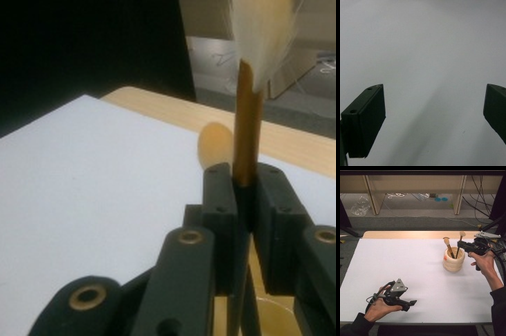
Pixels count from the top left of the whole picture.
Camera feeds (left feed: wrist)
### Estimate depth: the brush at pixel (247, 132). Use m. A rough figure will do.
Close to 0.09 m.

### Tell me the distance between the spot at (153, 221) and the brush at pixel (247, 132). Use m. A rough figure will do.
Somewhere around 0.26 m.

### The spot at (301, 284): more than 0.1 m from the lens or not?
No.

